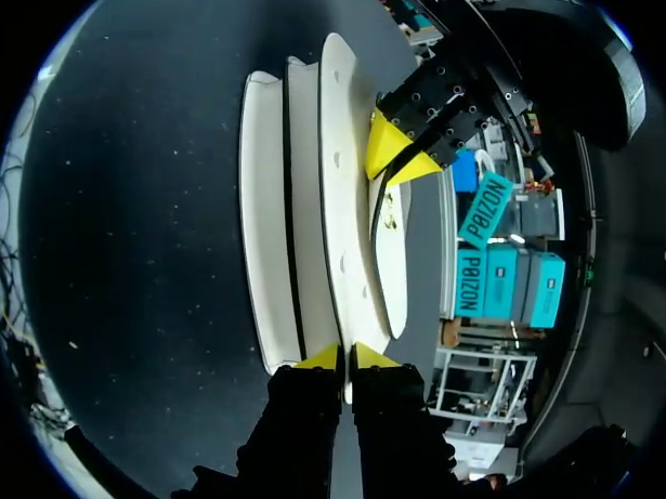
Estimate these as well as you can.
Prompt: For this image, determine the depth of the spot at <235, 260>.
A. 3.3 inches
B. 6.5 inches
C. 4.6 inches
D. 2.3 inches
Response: C.

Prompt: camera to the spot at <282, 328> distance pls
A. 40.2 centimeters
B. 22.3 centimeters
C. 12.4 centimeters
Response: C.

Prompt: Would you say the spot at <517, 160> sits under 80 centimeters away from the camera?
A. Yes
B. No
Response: B.

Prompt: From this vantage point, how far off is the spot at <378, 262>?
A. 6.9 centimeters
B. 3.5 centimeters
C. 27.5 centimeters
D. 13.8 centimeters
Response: D.

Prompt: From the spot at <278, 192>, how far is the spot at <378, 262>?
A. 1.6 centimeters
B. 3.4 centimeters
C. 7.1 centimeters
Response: C.

